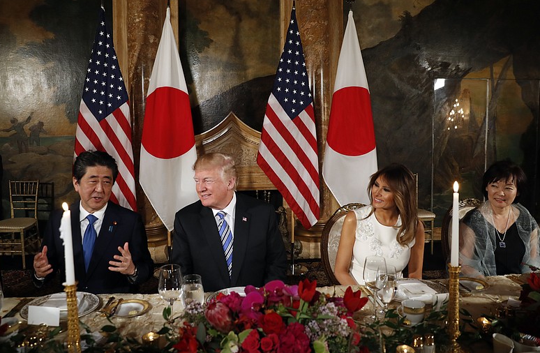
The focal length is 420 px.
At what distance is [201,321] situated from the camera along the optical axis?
1332 mm

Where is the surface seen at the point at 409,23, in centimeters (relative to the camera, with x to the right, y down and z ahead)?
(223, -245, 677)

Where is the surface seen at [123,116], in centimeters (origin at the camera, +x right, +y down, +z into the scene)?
(-154, -63, 447)

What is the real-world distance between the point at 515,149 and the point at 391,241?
5.58 m

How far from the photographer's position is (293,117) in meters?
4.67

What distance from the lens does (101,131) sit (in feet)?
14.4

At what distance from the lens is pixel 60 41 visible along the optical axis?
6144mm

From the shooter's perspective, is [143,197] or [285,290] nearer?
[285,290]

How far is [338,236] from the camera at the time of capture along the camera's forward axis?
2.93m

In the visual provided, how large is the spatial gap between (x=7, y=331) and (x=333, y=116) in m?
3.69

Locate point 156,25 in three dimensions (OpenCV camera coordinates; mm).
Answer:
(-1431, -1906, 5373)

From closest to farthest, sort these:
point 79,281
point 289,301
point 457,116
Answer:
1. point 289,301
2. point 79,281
3. point 457,116

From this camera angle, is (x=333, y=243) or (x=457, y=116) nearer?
(x=333, y=243)

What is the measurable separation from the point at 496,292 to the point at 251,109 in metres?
4.82

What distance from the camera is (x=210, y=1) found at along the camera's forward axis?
6.28 meters

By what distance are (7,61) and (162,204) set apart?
141 inches

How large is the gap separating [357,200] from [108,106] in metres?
2.87

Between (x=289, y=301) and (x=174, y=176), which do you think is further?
(x=174, y=176)

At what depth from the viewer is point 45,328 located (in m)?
1.74

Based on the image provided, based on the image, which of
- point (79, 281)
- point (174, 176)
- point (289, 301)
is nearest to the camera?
point (289, 301)

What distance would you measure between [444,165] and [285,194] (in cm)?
367

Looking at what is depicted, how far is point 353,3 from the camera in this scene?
259 inches

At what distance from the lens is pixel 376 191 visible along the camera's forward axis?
9.32 ft
